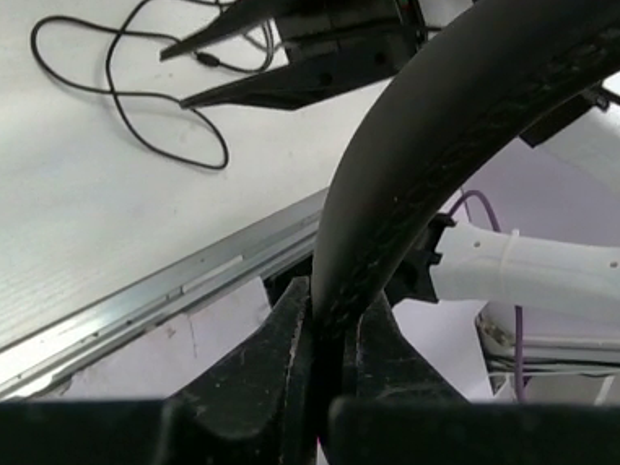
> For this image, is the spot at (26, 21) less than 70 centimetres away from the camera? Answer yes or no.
Yes
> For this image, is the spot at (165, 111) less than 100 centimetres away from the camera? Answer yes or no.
Yes
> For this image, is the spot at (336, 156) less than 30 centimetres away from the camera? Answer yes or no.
No
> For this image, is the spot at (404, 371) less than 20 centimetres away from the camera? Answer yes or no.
Yes
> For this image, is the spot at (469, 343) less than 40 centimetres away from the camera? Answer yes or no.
No
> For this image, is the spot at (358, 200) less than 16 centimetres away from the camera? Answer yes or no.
Yes
